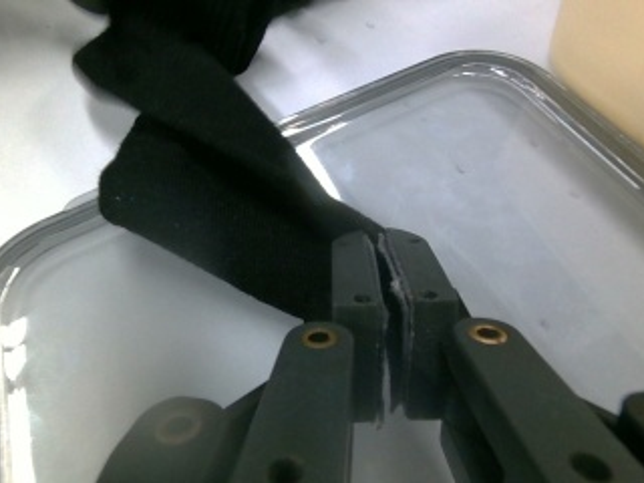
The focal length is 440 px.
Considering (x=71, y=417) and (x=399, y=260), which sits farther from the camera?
(x=71, y=417)

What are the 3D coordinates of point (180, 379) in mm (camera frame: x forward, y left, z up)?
(115, 37, -36)

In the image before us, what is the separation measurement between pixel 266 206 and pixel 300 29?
111mm

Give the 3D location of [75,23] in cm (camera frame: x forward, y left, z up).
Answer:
(21.2, 11.8, 10.5)

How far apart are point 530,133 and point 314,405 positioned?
4.91 inches

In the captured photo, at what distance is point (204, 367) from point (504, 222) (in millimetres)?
94

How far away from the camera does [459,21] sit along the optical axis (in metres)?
0.178

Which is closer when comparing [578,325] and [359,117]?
[578,325]

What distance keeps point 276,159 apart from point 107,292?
64mm

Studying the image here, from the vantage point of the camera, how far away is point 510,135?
0.143 meters

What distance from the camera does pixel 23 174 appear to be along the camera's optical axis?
0.531 feet

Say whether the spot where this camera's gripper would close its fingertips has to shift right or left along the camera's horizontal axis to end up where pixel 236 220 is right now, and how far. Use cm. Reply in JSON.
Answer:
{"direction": "left", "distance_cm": 3.5}

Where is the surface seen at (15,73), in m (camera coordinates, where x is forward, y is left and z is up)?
(0.196, 0.136, 0.074)

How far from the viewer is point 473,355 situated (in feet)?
0.206

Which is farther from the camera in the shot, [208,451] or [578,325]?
[578,325]

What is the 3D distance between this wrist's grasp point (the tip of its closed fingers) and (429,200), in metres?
0.037

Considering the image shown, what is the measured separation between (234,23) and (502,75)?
4.21 inches

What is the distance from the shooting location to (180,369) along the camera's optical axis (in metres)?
0.116

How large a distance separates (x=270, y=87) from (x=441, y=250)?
0.095m

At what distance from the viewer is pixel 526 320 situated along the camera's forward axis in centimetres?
11.1

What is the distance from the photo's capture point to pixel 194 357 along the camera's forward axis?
117 mm

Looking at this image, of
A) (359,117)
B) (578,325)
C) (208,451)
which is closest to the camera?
(208,451)

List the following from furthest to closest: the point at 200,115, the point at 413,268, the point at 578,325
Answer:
the point at 200,115 > the point at 578,325 > the point at 413,268

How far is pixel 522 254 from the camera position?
12.1 centimetres

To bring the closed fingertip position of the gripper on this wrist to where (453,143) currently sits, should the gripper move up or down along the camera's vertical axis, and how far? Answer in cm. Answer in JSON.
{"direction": "up", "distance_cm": 4.1}

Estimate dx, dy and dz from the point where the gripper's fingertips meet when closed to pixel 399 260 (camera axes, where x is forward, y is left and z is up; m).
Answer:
(-0.024, -0.003, 0.005)

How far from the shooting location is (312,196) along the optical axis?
0.111 m
